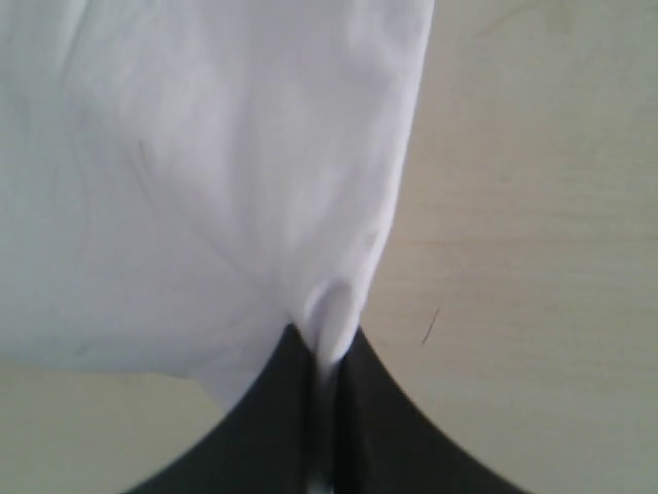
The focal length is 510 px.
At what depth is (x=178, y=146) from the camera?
0.17m

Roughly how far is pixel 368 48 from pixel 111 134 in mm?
92

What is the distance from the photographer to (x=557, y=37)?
0.510 feet

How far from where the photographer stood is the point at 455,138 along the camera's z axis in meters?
0.17

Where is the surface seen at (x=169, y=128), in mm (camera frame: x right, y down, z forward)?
(-54, -33, 173)

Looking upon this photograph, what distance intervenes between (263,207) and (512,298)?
0.292 feet

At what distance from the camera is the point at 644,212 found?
0.16 m

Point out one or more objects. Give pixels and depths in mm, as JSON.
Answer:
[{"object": "white T-shirt", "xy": [207, 154], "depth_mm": 174}]

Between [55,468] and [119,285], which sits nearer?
[119,285]

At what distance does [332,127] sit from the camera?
6.74 inches

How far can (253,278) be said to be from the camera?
0.18 m

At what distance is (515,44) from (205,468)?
148 millimetres

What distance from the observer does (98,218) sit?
18.6 centimetres

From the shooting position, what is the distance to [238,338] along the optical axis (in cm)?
18.5

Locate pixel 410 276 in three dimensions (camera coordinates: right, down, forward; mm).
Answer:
(29, 18, 175)

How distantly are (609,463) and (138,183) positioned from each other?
18.5 cm

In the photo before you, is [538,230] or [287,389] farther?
[538,230]

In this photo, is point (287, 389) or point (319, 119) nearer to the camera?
point (287, 389)
